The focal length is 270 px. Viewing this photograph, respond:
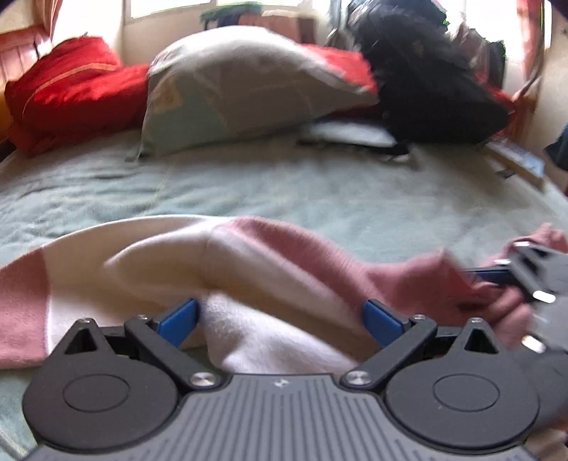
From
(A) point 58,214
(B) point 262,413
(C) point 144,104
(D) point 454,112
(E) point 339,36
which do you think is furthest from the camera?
(E) point 339,36

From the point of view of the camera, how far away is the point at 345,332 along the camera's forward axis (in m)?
0.14

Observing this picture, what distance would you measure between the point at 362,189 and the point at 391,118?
28.2 centimetres

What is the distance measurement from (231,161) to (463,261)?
0.32 meters

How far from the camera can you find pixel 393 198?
30.2 cm

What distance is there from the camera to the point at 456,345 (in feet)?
0.22

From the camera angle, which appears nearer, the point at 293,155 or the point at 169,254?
the point at 169,254

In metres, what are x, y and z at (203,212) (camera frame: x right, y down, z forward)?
(-0.083, -0.027, 0.272)

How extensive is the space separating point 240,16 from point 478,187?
1.61m

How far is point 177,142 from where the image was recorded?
403 millimetres

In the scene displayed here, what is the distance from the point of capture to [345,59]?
68.0 centimetres

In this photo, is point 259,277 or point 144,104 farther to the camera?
point 144,104

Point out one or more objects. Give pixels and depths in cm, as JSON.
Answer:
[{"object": "pale green bedspread", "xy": [320, 192], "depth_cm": 31.0}, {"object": "grey-green pillow", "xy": [241, 89], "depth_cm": 40.7}, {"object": "black bag", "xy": [437, 82], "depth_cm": 36.3}]

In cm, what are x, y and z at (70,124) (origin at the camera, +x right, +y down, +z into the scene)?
(-52.2, -28.4, 45.0)

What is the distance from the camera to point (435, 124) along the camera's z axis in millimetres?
424

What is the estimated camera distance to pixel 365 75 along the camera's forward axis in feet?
1.97

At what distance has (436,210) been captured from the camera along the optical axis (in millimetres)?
286

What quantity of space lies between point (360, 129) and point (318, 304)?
1.537 feet
